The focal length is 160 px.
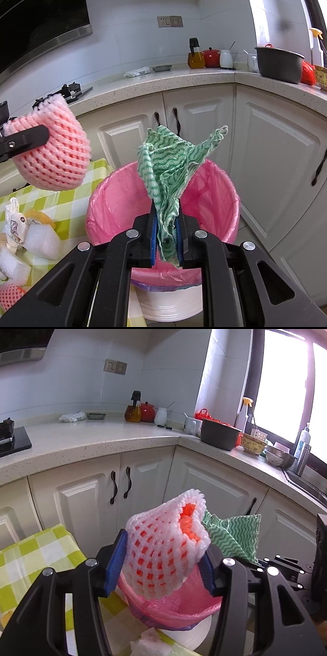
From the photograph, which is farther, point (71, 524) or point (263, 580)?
point (71, 524)

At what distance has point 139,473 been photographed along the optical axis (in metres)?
0.591

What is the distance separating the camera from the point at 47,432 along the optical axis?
1.324 ft

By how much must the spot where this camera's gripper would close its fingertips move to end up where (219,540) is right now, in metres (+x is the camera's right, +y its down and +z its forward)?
(0.082, 0.029, 0.070)

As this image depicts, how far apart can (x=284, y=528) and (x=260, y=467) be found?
269mm

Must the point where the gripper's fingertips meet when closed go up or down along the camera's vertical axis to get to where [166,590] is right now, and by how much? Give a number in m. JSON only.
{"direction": "down", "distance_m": 0.038}

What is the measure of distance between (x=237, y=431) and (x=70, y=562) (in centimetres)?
70.8

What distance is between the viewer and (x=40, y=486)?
29.0 centimetres

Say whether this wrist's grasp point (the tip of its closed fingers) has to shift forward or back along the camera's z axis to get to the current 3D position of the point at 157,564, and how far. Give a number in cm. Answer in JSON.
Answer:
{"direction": "back", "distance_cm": 3.2}

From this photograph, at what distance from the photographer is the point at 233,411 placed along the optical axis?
37.12 inches

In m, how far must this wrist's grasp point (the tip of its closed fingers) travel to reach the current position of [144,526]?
0.025

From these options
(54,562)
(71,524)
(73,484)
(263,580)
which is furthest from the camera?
(71,524)

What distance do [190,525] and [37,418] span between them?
0.921 m

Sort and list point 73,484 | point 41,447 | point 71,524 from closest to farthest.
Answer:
point 41,447 < point 73,484 < point 71,524

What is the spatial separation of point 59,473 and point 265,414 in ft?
4.422

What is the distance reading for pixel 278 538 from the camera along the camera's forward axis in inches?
19.60

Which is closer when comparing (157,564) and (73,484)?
(157,564)

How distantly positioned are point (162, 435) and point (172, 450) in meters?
0.142

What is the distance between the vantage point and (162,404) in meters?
0.888

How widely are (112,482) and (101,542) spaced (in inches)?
10.46

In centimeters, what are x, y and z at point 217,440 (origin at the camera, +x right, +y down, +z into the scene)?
(22.1, -21.2, 57.9)

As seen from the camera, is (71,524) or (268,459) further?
(268,459)

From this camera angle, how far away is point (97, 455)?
1.207ft

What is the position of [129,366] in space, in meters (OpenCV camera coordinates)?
(-0.233, -0.890, 0.805)

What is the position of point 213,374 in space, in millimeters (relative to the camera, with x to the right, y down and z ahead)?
(336, -781, 767)

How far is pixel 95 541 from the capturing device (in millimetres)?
551

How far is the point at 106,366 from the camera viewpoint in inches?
27.29
